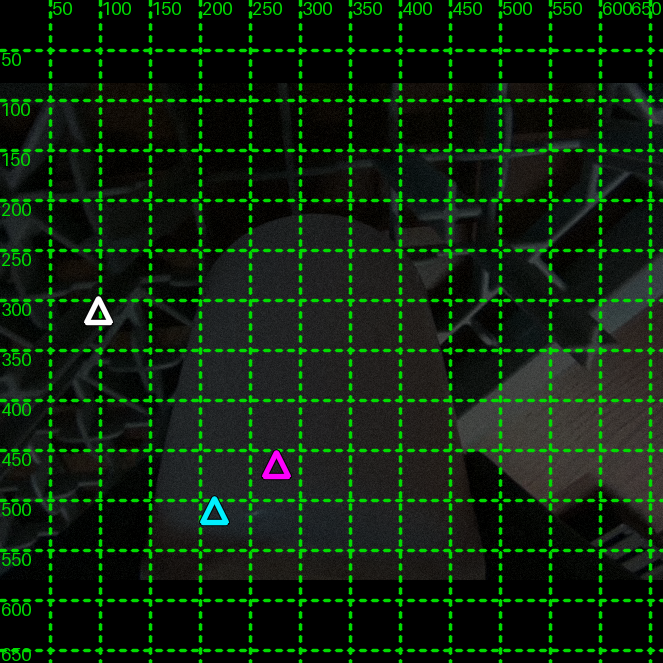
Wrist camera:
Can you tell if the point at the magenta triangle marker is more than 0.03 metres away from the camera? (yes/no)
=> yes
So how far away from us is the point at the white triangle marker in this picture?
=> 0.158 metres
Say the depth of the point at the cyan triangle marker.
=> 0.068 metres
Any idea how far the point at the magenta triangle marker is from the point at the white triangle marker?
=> 0.120 metres
